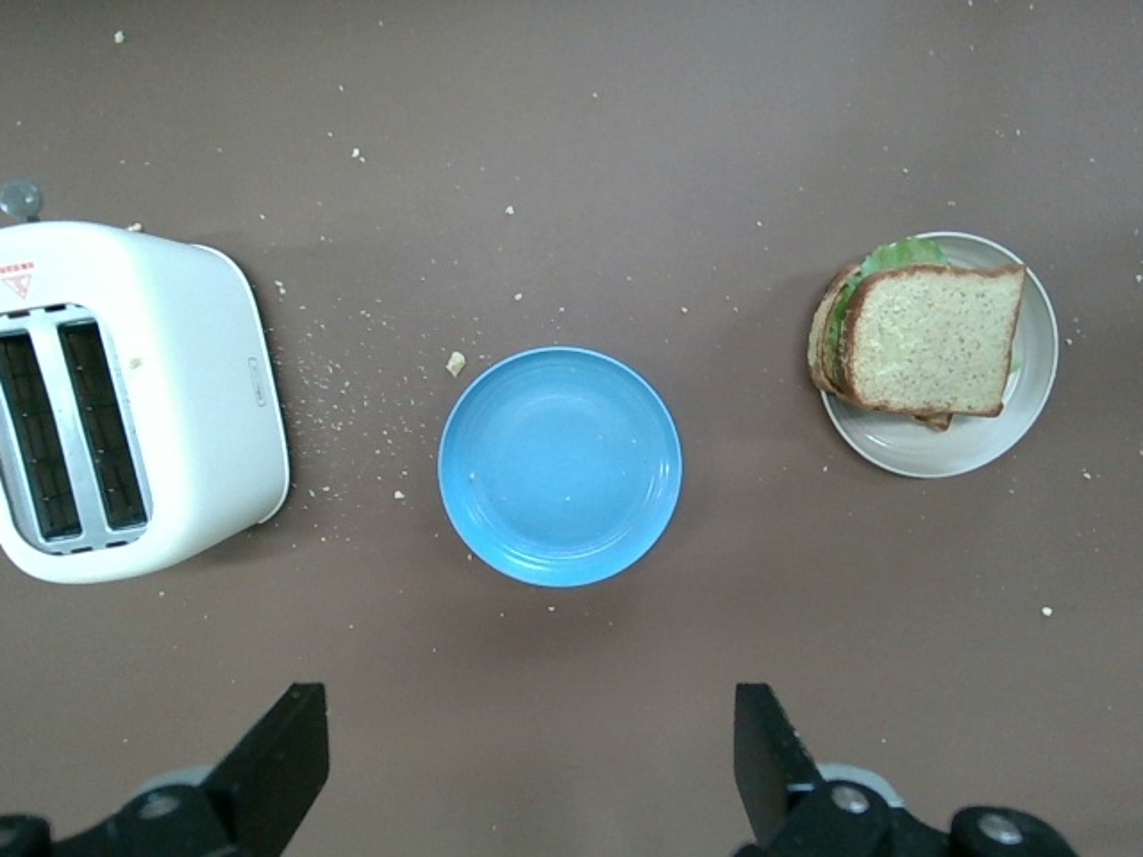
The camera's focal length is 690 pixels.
The estimated width of the blue plate seen at (x=559, y=465) is 19.9 cm.
The sandwich seen at (x=933, y=336) and the beige plate seen at (x=979, y=450) are 14.1 cm apart.
The camera is separated from the white toaster by 41.0 cm.
The z-distance from the camera to the blue plate seen at (x=559, y=465) is 58.1 cm.
